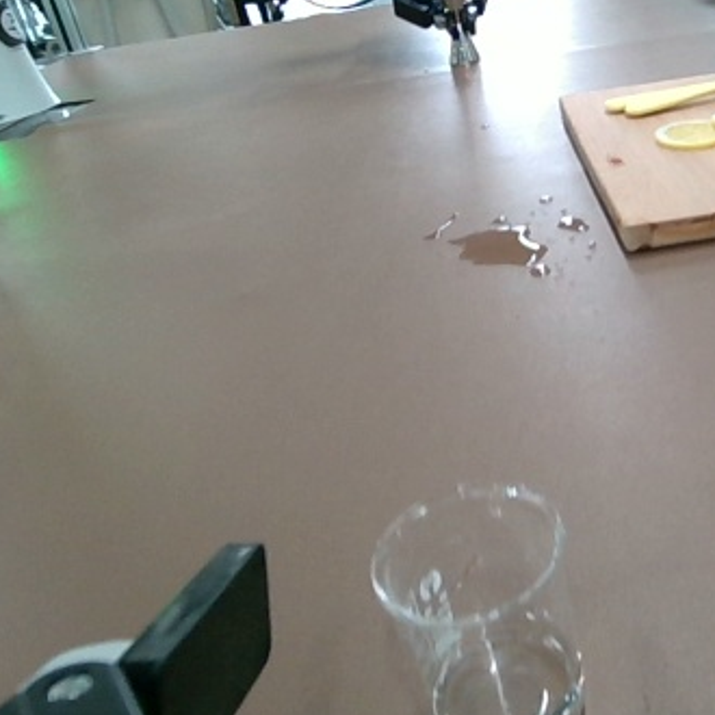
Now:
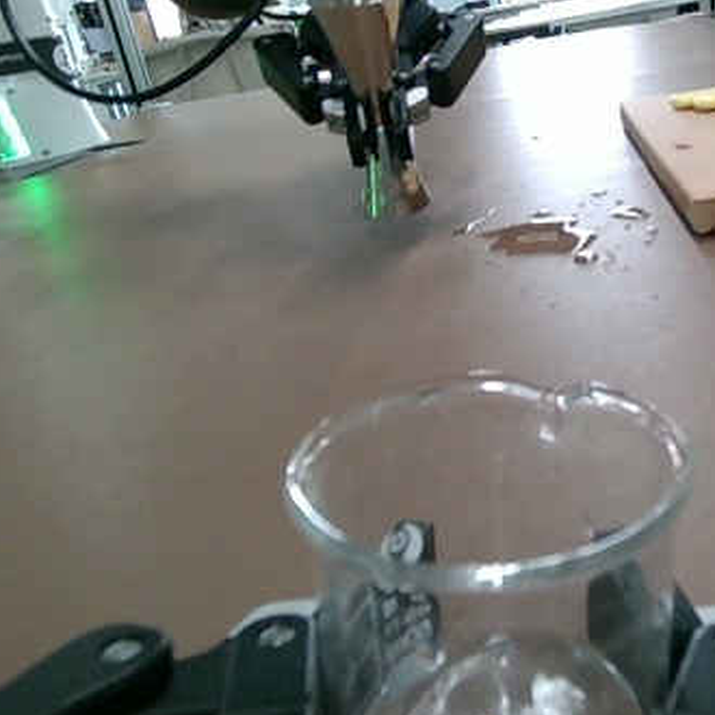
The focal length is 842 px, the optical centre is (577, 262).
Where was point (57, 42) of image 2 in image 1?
[3, 5]
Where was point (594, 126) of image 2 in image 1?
[537, 115]
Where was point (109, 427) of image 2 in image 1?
[186, 424]
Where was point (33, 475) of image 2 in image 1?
[140, 464]
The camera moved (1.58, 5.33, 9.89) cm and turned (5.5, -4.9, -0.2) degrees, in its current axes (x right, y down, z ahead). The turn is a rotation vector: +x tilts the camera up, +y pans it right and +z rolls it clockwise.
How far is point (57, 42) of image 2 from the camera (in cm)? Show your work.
In image 1: (3, 5)
Lens distortion: too large to triangulate
Depth ~ 102.4 cm
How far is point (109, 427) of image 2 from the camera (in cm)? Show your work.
In image 1: (186, 424)
Lens distortion: small
Corrected for the turn = (186, 424) rotated by (-5.5, 4.9, 0.2) degrees = (262, 501)
Shift in x = 262 - 109 = 153 px
Pixels from centre = 262 - 577 = -315 px
Depth = (focal length * move right - pixels from centre * move ahead) / shift = (842 * 1.58 - (-315) * 9.89) / 153 = (1330.36 - (-3115.35)) / 153 = 4445.71 / 153 = 29.1 cm
